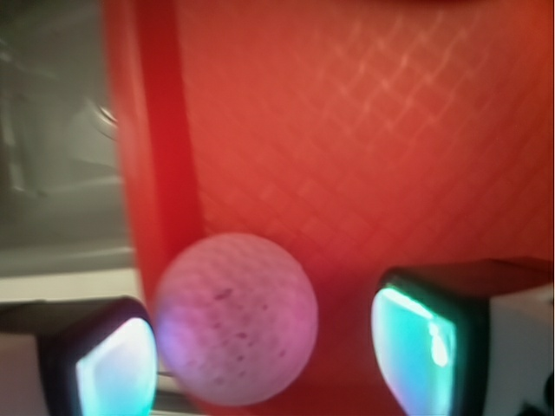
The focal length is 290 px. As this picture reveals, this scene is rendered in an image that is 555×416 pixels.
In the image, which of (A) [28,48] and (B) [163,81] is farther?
(A) [28,48]

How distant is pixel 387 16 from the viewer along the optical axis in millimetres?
74

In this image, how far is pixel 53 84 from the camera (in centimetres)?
15.2

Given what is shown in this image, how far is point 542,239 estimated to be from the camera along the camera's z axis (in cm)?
7.4

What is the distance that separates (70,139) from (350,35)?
0.154 metres

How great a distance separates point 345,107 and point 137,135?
59mm

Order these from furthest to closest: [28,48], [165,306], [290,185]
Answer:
[28,48], [290,185], [165,306]

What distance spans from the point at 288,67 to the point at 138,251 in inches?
2.76

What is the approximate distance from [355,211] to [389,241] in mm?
13

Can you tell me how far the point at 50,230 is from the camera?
132 millimetres

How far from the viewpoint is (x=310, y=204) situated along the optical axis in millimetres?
85

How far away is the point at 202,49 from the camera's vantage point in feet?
0.280

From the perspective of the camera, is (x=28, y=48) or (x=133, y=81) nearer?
(x=133, y=81)

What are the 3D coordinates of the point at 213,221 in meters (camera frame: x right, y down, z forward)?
(-0.016, 0.003, 0.092)

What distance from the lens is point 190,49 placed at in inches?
3.38

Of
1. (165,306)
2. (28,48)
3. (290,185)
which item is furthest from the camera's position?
(28,48)

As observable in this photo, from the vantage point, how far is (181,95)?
8.7 centimetres

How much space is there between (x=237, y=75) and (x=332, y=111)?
0.099 feet

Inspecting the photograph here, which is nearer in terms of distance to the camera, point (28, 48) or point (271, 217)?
point (271, 217)

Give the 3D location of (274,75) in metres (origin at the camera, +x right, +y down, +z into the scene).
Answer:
(0.003, -0.040, 0.082)

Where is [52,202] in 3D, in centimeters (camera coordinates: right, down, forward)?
(-12.1, -0.6, 15.6)

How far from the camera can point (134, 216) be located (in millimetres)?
84
